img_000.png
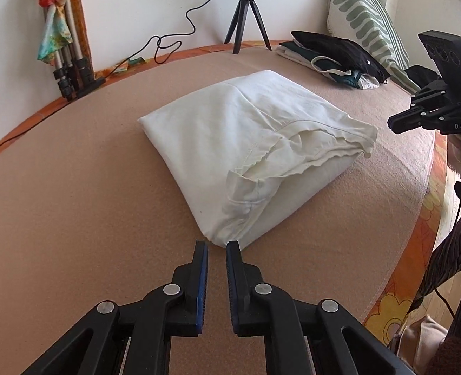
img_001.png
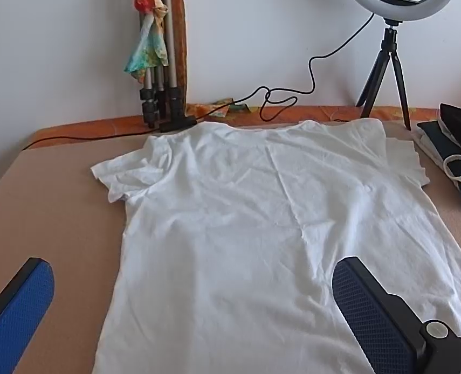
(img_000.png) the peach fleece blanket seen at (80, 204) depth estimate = 18.4 cm
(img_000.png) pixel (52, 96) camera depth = 34.9 cm
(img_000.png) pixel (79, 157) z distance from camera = 22.8 cm
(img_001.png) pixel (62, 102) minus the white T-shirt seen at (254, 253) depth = 28.5 cm
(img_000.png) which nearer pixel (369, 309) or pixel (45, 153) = Pixel (369, 309)
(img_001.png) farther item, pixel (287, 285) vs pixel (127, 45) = Pixel (127, 45)
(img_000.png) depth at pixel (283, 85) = 26.8 cm
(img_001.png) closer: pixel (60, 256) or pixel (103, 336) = Pixel (103, 336)
